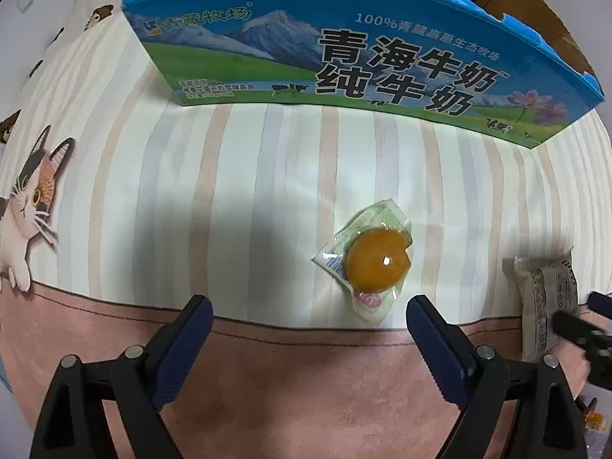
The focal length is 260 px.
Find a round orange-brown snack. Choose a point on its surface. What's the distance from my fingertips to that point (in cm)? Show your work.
Where the fingertips would meet: pixel (306, 291), depth ≈ 13.1 cm
Round orange-brown snack: pixel (378, 261), depth ≈ 15.0 cm
Ahead = object depth - fingertip depth = 15.0 - 13.1 = 1.9 cm
Right of the fingertips ≈ 4.2 cm
Down from the fingertips ≈ -1.2 cm
Total distance = √(ahead² + right² + down²) = √(1.9² + 4.2² + (-1.2)²) = 4.8 cm
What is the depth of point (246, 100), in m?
0.175
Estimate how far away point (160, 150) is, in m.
0.166
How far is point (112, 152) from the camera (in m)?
0.163
